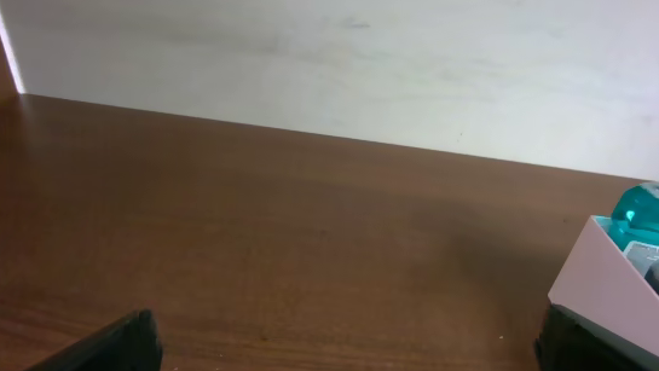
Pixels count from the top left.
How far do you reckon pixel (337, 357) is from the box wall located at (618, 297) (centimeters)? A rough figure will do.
roughly 20 cm
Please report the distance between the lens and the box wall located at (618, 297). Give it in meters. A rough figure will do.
roughly 0.26 m
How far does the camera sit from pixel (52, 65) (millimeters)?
roughly 625 mm
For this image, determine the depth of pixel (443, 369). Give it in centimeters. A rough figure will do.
roughly 28 cm
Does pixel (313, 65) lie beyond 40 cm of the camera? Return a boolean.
true
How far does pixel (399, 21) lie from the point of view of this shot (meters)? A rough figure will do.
roughly 0.53 m
